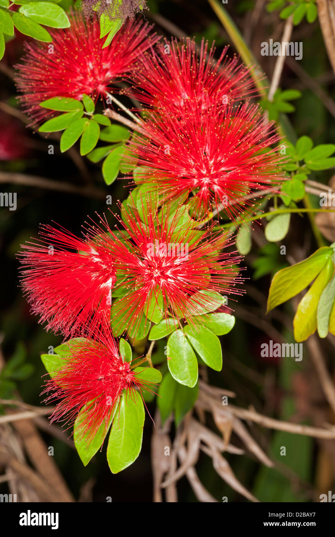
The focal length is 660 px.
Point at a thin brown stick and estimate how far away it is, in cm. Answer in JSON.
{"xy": [281, 59], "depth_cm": 35.9}
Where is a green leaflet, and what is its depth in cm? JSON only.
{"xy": [126, 433], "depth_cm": 26.5}
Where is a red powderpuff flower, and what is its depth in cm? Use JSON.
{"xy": [209, 155], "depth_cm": 27.6}
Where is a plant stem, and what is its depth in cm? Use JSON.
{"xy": [123, 108], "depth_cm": 29.0}
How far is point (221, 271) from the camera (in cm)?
26.7
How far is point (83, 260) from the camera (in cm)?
27.1
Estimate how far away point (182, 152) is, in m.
0.273
